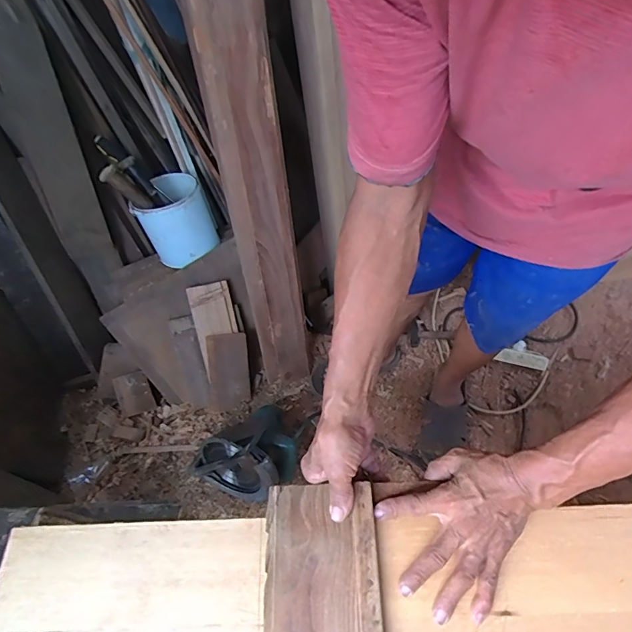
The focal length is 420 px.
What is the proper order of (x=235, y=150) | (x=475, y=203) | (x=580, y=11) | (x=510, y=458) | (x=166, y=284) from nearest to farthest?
(x=580, y=11) → (x=510, y=458) → (x=475, y=203) → (x=235, y=150) → (x=166, y=284)

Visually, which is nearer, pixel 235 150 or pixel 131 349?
pixel 235 150

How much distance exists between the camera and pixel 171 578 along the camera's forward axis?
0.441m

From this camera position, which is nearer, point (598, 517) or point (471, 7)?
point (471, 7)

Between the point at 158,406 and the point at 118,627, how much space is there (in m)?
0.859

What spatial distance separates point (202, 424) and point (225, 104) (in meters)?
0.807

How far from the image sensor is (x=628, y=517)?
1.511ft

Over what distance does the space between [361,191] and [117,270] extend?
1.055 metres

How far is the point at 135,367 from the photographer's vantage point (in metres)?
1.216

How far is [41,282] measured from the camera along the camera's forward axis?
4.058ft

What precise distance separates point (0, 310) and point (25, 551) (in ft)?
2.931

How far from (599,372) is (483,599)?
1.059m

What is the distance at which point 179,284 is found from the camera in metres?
1.134

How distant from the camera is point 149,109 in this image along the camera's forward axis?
102.6 cm

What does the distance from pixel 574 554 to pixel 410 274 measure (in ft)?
1.151

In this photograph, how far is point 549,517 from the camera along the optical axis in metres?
0.459

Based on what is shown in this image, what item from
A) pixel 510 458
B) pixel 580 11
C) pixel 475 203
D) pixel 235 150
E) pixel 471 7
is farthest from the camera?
pixel 235 150

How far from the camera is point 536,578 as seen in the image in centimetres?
43.5

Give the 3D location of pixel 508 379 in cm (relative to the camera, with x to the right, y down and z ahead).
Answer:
(56.0, 18.6, 120.7)

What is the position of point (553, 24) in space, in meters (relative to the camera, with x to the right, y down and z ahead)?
(0.122, -0.149, 0.216)

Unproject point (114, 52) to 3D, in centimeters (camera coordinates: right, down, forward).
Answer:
(-44.1, -57.8, 93.4)

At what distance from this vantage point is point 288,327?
1091mm
